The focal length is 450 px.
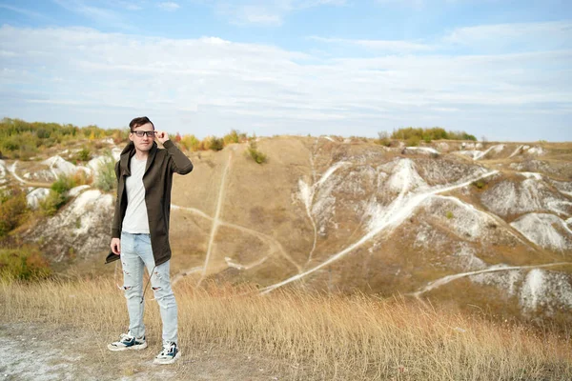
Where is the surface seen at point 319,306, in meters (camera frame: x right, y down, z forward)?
(0.56, 1.91, 7.42)

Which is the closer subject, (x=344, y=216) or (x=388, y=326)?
(x=388, y=326)

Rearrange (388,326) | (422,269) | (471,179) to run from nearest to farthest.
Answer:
(388,326), (422,269), (471,179)

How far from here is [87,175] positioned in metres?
21.2

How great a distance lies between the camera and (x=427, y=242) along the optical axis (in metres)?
17.0

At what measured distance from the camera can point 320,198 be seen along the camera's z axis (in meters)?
20.0

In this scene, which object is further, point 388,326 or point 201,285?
point 201,285

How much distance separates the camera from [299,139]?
2378cm

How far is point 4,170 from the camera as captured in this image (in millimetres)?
21078

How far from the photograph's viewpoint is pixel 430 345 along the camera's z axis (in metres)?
5.76

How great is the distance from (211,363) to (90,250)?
14.3m

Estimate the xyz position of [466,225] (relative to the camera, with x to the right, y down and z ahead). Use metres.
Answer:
(6.87, 1.32, 17.12)

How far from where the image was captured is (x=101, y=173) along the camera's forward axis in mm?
19703

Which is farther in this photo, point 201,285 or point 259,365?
point 201,285

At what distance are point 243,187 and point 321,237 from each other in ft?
14.0

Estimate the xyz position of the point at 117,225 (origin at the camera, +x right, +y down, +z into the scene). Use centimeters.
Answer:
(-202, 42, 540)

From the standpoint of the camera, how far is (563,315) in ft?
46.0

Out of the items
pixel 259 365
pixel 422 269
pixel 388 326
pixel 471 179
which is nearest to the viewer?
pixel 259 365

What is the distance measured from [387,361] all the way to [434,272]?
11.5m

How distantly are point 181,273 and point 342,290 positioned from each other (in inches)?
232

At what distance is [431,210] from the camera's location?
17.9 metres

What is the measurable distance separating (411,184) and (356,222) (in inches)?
117

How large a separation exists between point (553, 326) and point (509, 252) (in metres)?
3.10
